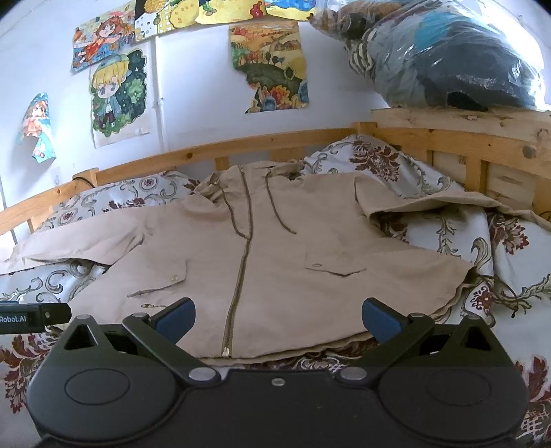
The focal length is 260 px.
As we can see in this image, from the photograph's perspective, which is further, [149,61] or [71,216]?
[149,61]

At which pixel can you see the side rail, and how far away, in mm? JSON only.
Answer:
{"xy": [482, 152], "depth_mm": 388}

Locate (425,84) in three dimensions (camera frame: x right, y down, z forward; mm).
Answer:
(343, -358, 450)

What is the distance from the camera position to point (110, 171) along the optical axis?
77.9cm

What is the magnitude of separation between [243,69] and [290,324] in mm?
881

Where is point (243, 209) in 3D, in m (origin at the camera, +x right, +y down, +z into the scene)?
(-0.087, -0.072, 0.639)

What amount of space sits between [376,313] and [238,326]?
8.46 inches

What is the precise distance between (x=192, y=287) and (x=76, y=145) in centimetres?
90.4

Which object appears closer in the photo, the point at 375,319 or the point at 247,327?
the point at 375,319

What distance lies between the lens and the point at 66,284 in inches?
14.55

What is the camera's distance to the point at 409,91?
51.9 centimetres

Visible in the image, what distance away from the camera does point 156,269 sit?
0.451 metres

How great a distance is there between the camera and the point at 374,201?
52.0cm

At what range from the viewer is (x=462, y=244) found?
304 millimetres

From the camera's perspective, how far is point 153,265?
0.463 meters

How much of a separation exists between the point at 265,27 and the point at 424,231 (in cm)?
90.2

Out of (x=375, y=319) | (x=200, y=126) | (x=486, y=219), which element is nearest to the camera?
(x=375, y=319)

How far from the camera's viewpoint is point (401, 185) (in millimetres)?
599
